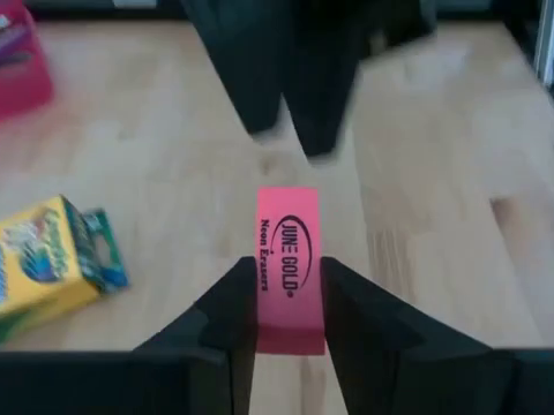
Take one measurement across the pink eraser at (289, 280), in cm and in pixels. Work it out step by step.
Physical size ≈ 4.9 cm
Opposite edges: (288, 188), (291, 354)
Apparent size = √((291 − 288)² + (354 − 188)²) = 166 px
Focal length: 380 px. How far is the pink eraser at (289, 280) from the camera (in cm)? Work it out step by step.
Depth = focal length × physical size ÷ apparent size = 380 × 4.9 ÷ 166 = 11.2 cm
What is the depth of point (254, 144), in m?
0.316
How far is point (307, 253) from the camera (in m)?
0.105
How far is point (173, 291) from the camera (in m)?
0.240
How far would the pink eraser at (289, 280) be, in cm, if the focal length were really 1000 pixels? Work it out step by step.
Depth = focal length × physical size ÷ apparent size = 1000 × 4.9 ÷ 166 = 29.5 cm
